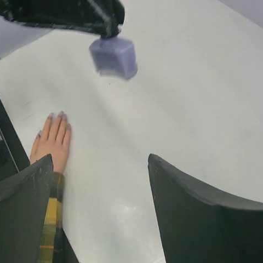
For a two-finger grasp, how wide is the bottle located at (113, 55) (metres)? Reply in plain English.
It measures about 0.036 m.
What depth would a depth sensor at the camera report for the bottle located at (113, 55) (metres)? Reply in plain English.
0.172 m or so.
